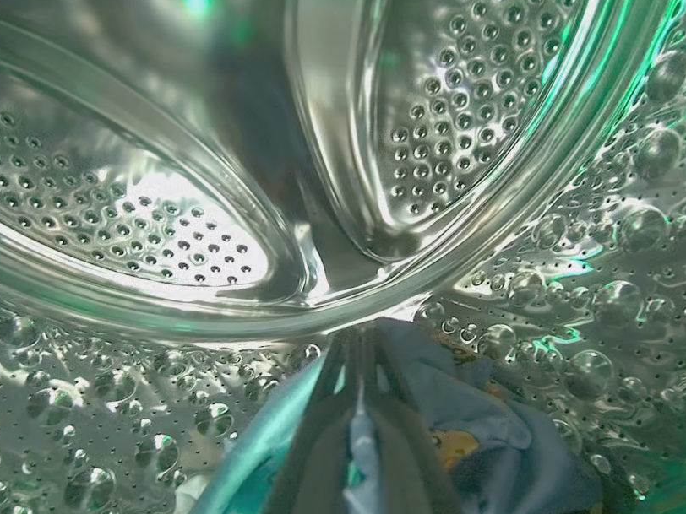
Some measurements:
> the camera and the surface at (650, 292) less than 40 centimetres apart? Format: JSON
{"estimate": true}
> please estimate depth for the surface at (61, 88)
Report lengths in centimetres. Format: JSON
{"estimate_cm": 23.9}
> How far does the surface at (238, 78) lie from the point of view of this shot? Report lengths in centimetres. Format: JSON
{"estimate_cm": 24.0}
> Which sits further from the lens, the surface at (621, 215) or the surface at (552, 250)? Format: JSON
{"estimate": "surface at (552, 250)"}
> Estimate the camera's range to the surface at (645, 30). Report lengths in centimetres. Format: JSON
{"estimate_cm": 21.5}
